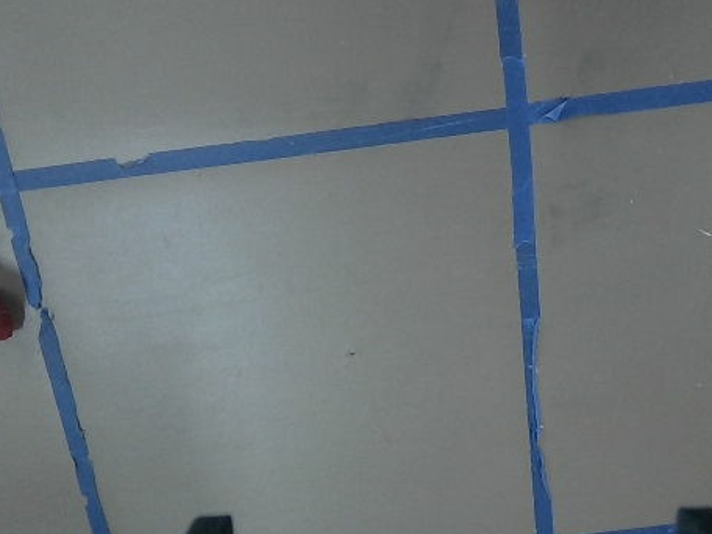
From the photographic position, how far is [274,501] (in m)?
0.394

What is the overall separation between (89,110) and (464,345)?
210 millimetres

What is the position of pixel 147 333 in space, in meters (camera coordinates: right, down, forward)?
(-0.104, 0.033, 0.369)

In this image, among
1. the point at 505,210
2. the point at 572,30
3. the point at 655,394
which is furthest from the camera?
the point at 655,394

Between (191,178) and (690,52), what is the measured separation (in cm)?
23.6

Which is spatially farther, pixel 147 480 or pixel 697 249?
pixel 147 480

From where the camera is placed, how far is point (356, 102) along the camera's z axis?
0.332 m

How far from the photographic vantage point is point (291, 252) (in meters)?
0.353

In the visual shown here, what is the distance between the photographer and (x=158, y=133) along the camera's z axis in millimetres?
340

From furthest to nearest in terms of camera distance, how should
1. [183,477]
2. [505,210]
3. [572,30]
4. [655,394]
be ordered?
[183,477], [655,394], [505,210], [572,30]

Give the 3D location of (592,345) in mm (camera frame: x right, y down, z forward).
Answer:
(120, 40, 362)

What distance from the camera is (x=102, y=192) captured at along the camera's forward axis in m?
0.349

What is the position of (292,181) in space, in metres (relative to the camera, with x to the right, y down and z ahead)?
(-0.030, -0.040, 0.344)

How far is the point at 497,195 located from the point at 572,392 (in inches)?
4.41

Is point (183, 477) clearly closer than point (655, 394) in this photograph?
No

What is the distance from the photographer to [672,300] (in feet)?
1.158

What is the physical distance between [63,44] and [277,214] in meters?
0.120

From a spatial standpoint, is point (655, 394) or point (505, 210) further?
point (655, 394)

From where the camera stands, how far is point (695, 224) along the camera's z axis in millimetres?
342

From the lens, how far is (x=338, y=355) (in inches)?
14.50

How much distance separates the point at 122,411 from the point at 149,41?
0.608 feet

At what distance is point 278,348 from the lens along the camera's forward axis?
36.8cm

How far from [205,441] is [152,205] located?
5.00 inches
